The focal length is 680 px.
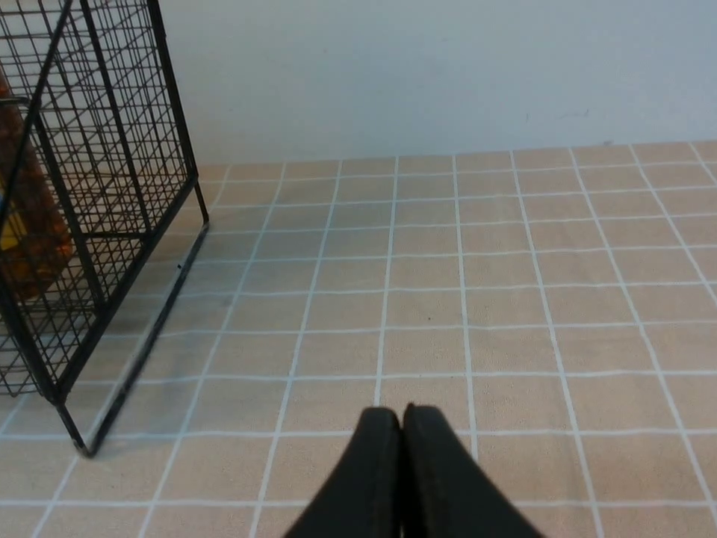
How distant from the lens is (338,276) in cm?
44.3

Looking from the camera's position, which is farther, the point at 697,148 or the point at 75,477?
the point at 697,148

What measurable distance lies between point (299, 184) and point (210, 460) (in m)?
0.286

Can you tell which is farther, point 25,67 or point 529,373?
point 25,67

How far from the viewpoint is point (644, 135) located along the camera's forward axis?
559mm

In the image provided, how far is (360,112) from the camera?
0.567 metres

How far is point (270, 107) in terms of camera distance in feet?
1.874

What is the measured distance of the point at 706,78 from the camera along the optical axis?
529 millimetres

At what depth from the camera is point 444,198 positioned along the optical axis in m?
0.516

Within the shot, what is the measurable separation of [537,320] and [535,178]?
177mm

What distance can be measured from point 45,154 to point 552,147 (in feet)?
1.319

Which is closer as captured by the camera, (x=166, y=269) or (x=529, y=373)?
(x=529, y=373)

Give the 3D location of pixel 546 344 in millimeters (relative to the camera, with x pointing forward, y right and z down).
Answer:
(369, 103, 41)

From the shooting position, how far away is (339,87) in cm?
55.7

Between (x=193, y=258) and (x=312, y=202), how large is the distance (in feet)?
0.342

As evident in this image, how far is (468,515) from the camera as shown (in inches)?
3.08

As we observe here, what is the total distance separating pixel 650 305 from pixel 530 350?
0.266 feet

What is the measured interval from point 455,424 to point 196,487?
4.93 inches

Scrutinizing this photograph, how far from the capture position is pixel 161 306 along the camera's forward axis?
17.07 inches

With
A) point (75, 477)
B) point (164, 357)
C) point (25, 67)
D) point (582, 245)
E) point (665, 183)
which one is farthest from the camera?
point (25, 67)

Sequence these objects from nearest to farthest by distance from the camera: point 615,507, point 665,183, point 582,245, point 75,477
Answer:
1. point 615,507
2. point 75,477
3. point 582,245
4. point 665,183

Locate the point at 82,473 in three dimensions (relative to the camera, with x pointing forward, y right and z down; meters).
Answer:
(0.327, -0.131, 0.098)

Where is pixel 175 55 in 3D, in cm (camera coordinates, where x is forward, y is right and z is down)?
(55.2, -14.6, -17.1)
